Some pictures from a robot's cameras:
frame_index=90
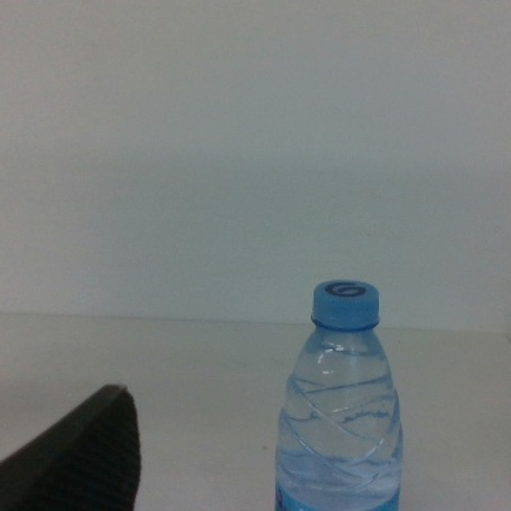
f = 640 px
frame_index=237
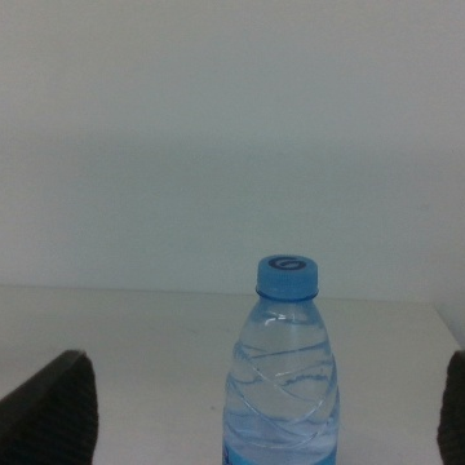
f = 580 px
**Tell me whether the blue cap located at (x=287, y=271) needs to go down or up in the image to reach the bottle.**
Down

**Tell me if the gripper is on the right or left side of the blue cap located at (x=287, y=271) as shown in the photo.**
Left

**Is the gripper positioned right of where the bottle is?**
Nope

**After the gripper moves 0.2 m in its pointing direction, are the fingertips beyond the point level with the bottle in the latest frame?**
Yep

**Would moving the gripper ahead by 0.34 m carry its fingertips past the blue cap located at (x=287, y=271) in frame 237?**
Yep

